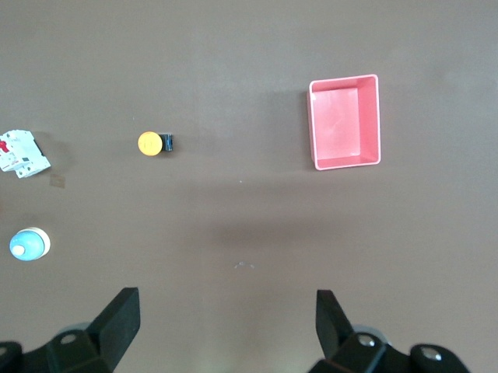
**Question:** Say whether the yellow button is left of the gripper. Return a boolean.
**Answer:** true

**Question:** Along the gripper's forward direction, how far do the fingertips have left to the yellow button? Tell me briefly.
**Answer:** Roughly 13.0 inches ahead of the tips.

